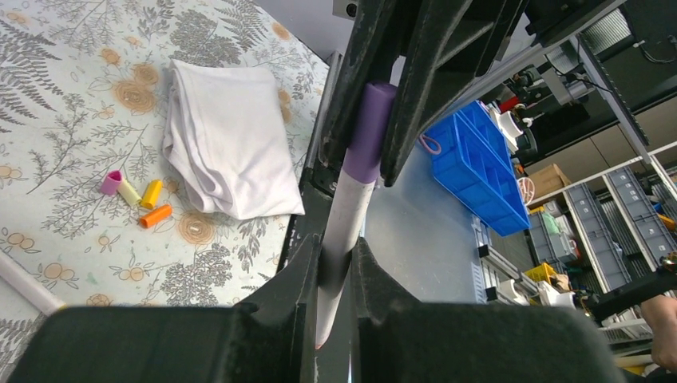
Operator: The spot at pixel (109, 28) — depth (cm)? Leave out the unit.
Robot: 41.4
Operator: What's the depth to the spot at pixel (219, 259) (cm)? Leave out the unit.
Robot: 37.9
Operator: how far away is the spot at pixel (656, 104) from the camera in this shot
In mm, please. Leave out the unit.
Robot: 3430
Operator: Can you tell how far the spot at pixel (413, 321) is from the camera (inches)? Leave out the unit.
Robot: 1.3
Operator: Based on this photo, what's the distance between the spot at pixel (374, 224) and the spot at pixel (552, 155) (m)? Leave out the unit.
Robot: 4.588
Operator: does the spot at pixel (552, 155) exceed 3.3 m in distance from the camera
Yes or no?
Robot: Yes.
